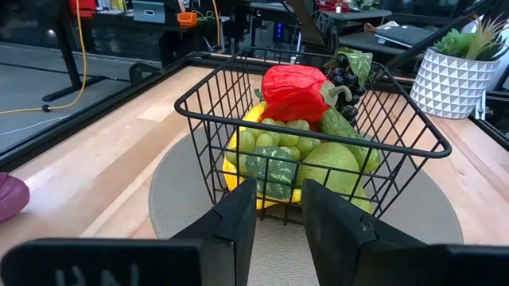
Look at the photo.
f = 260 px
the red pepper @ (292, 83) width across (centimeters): 7.0
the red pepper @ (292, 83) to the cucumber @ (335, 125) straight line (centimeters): 7.8
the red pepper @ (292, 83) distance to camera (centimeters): 30.4
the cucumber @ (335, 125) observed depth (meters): 0.324
